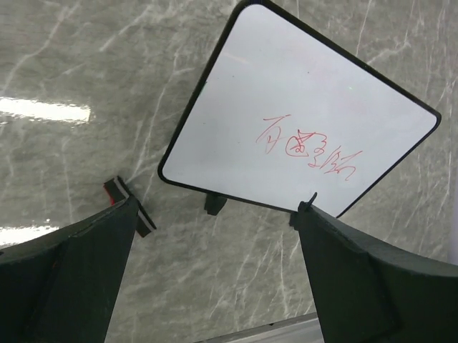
Query: I need to know whether the whiteboard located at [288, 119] is less than 8 centimetres from the hand's fingertips. True or false?
Result: false
